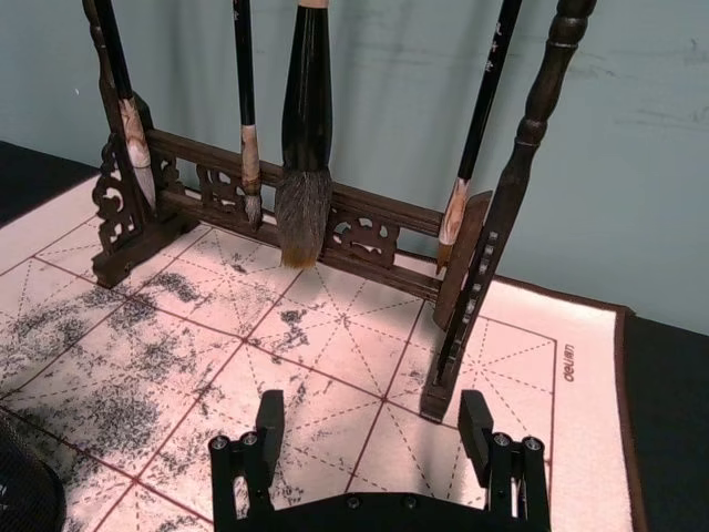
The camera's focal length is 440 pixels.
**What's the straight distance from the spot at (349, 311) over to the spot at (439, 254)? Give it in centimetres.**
roughly 10.7 cm

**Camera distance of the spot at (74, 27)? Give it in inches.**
roughly 14.9 in

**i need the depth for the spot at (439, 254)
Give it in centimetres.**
roughly 23.4 cm

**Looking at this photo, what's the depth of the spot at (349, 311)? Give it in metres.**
roughly 0.320 m

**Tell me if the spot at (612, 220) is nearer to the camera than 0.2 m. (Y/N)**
N

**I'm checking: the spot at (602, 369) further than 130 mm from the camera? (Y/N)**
Y

